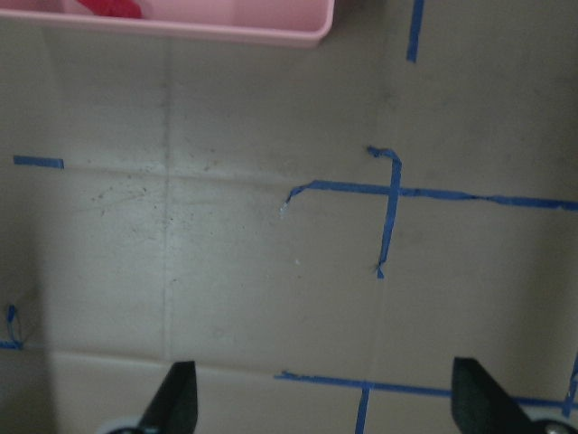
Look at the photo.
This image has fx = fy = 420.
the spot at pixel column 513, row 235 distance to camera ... 0.459 m
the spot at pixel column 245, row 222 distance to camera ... 0.479 m
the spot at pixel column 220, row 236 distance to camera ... 0.485 m
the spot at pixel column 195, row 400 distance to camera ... 0.146 m
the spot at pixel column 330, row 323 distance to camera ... 0.499 m
